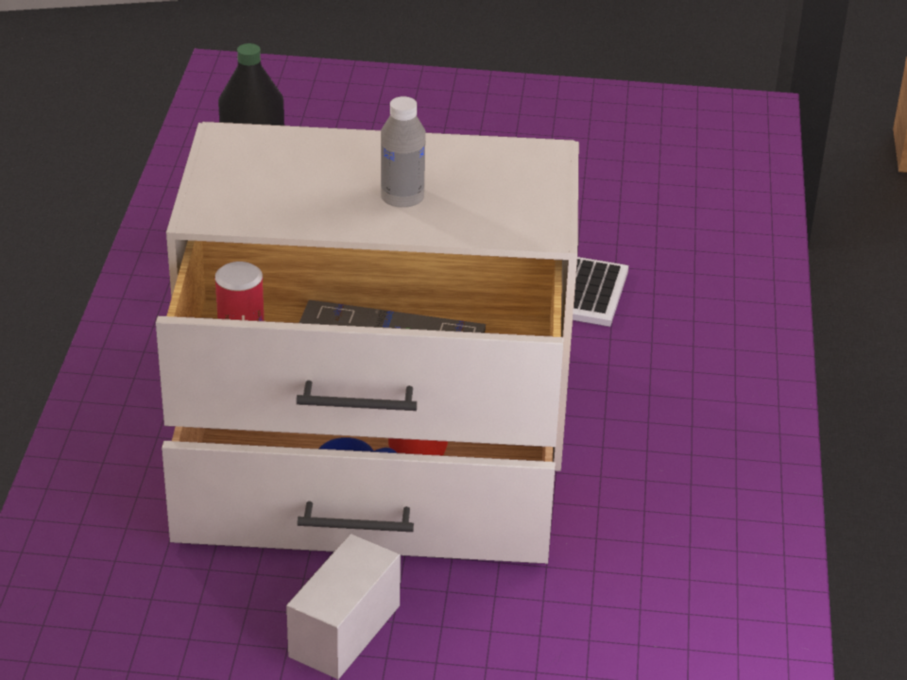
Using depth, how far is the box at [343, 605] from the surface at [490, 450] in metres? 0.38 m
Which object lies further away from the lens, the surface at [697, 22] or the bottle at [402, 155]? The surface at [697, 22]
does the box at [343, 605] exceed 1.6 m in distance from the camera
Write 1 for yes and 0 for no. 1
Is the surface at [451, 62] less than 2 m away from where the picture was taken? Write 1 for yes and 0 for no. 0
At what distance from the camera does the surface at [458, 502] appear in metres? 2.26 m
